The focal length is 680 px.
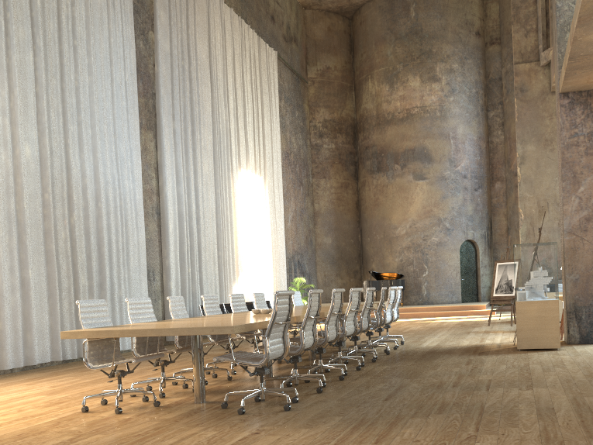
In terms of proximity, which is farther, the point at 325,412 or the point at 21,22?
the point at 21,22

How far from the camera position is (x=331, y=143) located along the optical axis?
86.9ft

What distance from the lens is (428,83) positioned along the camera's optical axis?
24.9 meters

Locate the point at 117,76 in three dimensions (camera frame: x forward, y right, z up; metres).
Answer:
(13.45, -3.36, 2.71)

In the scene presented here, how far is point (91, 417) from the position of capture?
581cm

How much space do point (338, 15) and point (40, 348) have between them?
66.3 ft

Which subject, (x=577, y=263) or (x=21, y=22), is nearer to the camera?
(x=577, y=263)

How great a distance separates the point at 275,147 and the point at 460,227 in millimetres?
7463

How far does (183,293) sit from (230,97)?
19.9ft

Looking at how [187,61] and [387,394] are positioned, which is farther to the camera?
[187,61]

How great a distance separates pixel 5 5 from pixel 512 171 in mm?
18698

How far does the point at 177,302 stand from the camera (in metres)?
8.02

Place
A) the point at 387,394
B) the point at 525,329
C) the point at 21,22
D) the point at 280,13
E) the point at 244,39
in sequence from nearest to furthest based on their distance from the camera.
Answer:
the point at 387,394
the point at 525,329
the point at 21,22
the point at 244,39
the point at 280,13

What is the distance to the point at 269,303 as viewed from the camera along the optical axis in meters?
18.0

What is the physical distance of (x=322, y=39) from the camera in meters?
26.8

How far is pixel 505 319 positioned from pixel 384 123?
31.8 feet

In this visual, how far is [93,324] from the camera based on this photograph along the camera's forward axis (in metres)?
6.34

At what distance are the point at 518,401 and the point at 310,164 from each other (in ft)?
68.4

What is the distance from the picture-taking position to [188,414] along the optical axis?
5.71 m

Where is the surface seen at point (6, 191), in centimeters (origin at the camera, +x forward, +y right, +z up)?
(1023, -421, 43)

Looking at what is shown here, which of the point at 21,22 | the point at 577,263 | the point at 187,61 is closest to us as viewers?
the point at 577,263

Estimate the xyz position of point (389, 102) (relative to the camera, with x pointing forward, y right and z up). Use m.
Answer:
(25.36, 3.38, 4.29)

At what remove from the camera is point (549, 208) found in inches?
671
